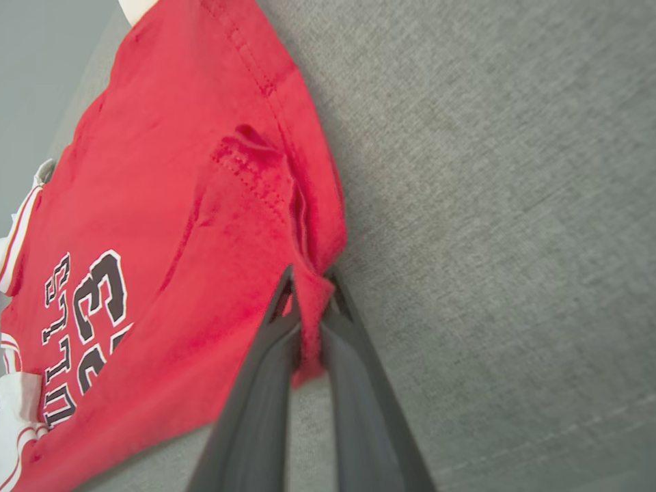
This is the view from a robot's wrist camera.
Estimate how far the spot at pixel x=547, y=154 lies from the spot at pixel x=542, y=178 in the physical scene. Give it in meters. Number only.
0.006
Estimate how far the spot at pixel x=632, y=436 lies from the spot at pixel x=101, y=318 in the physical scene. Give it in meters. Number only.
0.239
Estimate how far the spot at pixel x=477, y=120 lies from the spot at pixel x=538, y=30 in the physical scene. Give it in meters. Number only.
0.026
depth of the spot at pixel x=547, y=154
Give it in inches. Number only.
3.4
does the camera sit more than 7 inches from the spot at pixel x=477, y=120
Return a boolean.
False
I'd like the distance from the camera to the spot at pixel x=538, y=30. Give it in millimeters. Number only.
88
